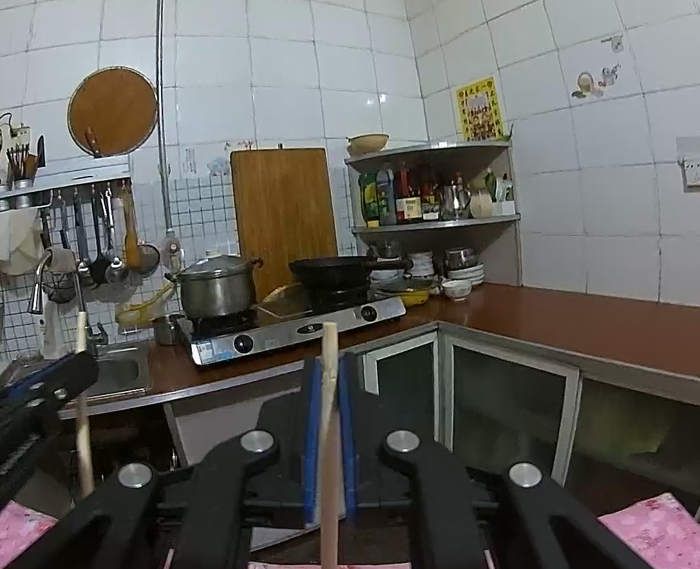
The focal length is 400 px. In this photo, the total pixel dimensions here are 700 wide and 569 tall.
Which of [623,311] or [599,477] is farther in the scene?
[623,311]

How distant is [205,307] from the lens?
1150 mm

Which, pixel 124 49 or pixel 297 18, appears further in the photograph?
pixel 297 18

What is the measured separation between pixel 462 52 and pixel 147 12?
4.853 ft

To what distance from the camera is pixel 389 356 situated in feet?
4.17

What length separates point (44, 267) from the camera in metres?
0.96

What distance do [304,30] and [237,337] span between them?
1452 millimetres

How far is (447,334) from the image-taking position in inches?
52.17

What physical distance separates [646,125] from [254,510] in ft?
5.11

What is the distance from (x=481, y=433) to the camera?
1292 millimetres

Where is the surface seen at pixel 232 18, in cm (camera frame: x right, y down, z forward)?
(-51.0, -117.6, 141.4)

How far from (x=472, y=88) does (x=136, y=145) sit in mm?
1520

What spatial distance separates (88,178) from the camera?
1.15m

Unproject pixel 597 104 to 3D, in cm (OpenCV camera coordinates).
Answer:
(95.1, -65.7, 117.5)

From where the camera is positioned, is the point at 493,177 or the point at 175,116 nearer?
the point at 175,116

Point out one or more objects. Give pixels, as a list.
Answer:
- pink cloth (667,553)

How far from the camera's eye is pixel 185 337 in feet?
3.72

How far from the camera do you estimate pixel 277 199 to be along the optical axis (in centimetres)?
160.4
